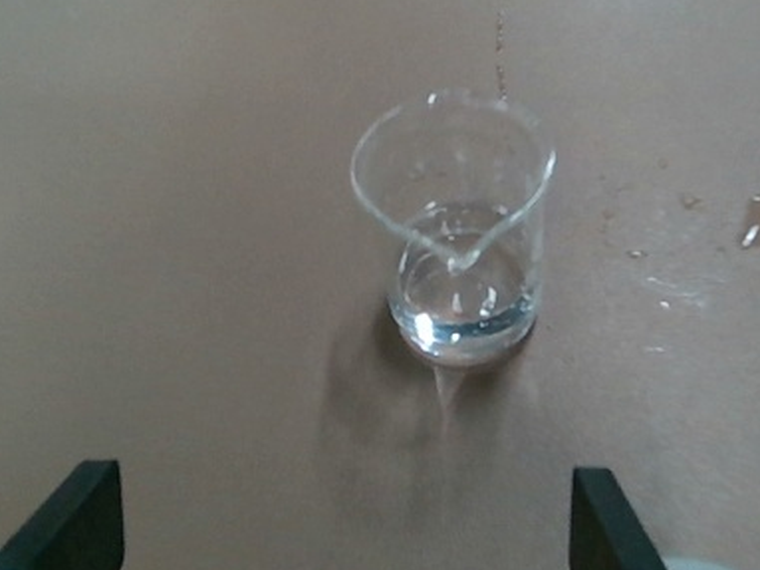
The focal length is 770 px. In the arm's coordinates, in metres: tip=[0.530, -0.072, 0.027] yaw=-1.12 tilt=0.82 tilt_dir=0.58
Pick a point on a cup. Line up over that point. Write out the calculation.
Cup: pixel (453, 169)
Going straight down, the gripper lands at: (376, 523)
Gap right in the image: about 0.024 m
Gap up in the image: about 0.114 m
Image right, in the arm's axes = (cos(yaw), sin(yaw)) = (cos(-1.12), sin(-1.12)) = (0.436, -0.900)
Image up, in the arm's axes = (-sin(yaw), cos(yaw)) = (0.900, 0.436)
Move = gap right * image right + gap up * image up = 0.024 * (0.436, -0.900) + 0.114 * (0.900, 0.436) = (0.113, 0.028) m
Target = tip + move = (0.530, -0.072) + (0.113, 0.028) = (0.643, -0.044) m
Distance to move = sqrt(0.113^2 + 0.028^2) = 0.116 m
Lined up before moving (within 0.02 m)? 0.116 >= 0.02, so no
